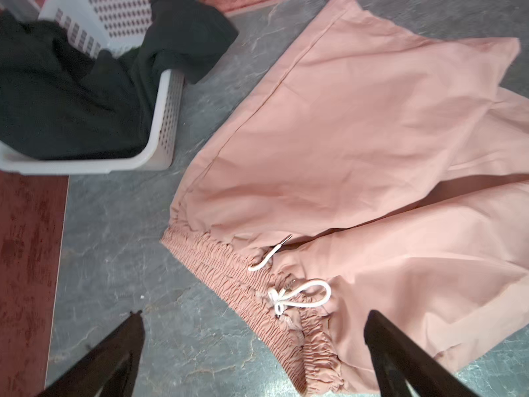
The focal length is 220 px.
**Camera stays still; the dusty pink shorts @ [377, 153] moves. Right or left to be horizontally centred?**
left

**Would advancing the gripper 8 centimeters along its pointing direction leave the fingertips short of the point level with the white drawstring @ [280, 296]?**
yes

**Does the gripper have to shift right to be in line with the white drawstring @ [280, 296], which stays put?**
yes

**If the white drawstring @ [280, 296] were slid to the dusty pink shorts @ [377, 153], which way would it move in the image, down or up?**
up

